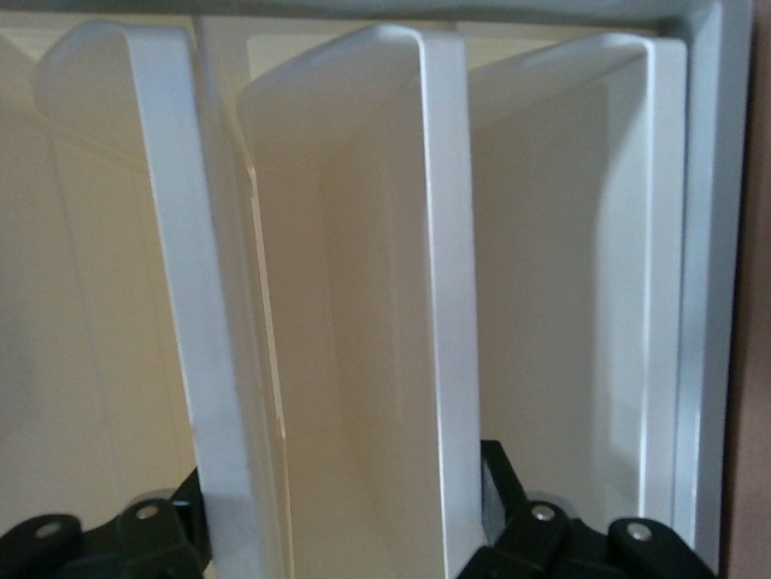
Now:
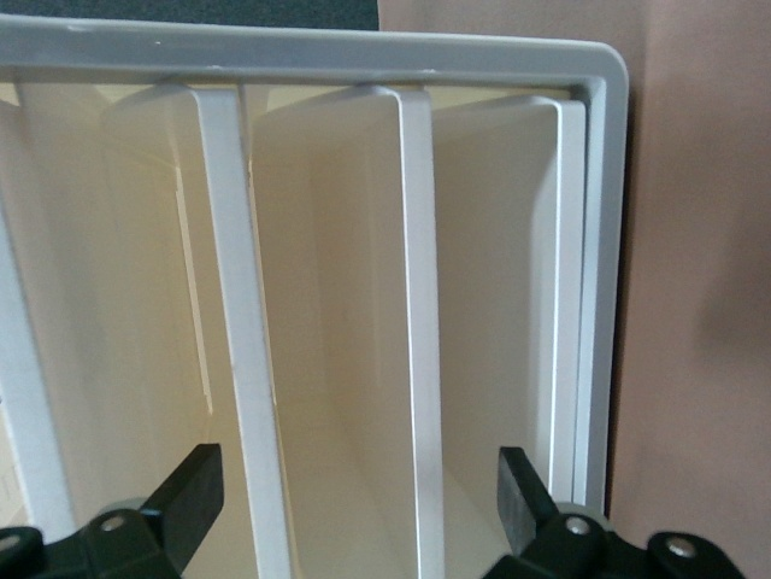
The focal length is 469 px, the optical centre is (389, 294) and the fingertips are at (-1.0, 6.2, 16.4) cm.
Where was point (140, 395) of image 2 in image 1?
[98, 446]
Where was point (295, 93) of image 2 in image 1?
[282, 44]
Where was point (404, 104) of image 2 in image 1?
[427, 47]
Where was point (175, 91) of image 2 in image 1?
[103, 31]
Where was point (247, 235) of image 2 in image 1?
[207, 225]
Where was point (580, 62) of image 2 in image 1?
out of view
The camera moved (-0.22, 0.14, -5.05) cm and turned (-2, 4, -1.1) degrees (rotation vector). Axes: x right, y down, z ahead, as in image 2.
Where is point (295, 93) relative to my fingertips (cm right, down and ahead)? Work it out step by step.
In image 1: (282, 44)
Lens distortion: small
Corrected for the turn = (282, 44) rotated by (2, -4, 1.1) degrees = (250, 15)
Shift in y = 15 - 93 = -78 px
Pixels from centre = 15 - 294 = -279 px
Depth = (focal length * move down - pixels from centre * move ahead) / shift = (469 * 0.14 - (-279) * (-5.05)) / (-78) = (65.66 - 1408.95) / (-78) = -1343.29 / (-78) = 17.2 cm
Right of the camera = (x - centre x) * depth / focal length = (295 - 389) * 17.2 / 469 = -3.4 cm
Down from the camera = (y - centre y) * depth / focal length = (93 - 294) * 17.2 / 469 = -7.4 cm
Offset = (right, down, depth) - fingertips = (-3.4, -7.4, 17.2) - (-1.0, 6.2, 16.4) = (-2.4, -13.6, 0.8) cm
Between the fingers? no
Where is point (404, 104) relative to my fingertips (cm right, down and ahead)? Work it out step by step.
In image 1: (427, 47)
Lens distortion: small
Corrected for the turn = (427, 47) rotated by (2, -4, 1.1) degrees = (400, 27)
Shift in y = 27 - 104 = -77 px
Pixels from centre = 27 - 294 = -267 px
Depth = (focal length * move down - pixels from centre * move ahead) / shift = (469 * 0.14 - (-267) * (-5.05)) / (-77) = (65.66 - 1348.35) / (-77) = -1282.69 / (-77) = 16.7 cm
Right of the camera = (x - centre x) * depth / focal length = (404 - 389) * 16.7 / 469 = 0.5 cm
Down from the camera = (y - centre y) * depth / focal length = (104 - 294) * 16.7 / 469 = -6.8 cm
Offset = (right, down, depth) - fingertips = (0.5, -6.8, 16.7) - (-1.0, 6.2, 16.4) = (1.5, -13.0, 0.3) cm
Between the fingers? no
